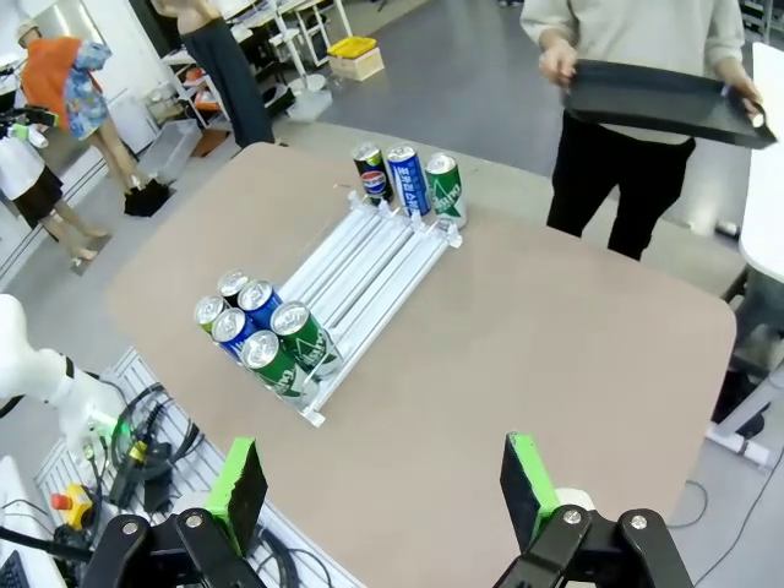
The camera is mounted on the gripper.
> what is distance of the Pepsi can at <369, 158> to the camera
Looks like 74.9 centimetres.
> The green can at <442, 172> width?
It's about 4.9 centimetres across.
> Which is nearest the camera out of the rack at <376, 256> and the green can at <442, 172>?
Pretty sure it's the green can.
